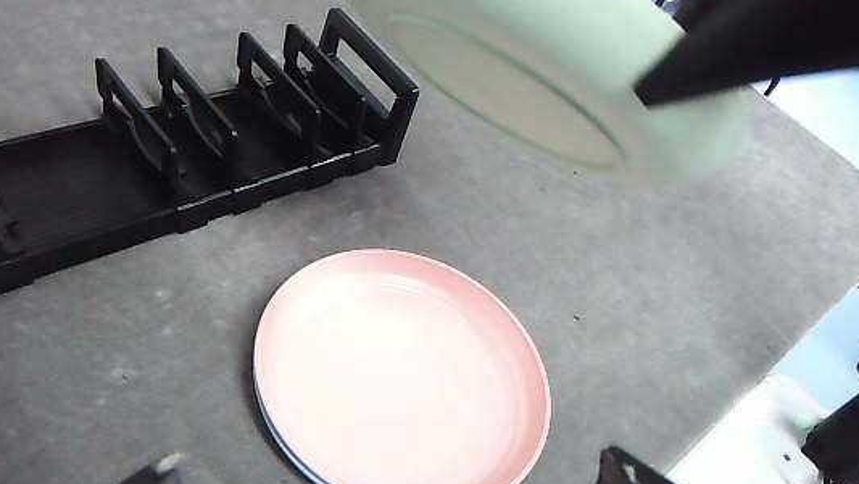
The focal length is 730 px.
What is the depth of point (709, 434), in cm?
56.2
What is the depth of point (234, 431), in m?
0.46
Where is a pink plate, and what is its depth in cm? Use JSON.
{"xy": [403, 384], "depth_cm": 50.6}
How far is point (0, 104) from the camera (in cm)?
57.2
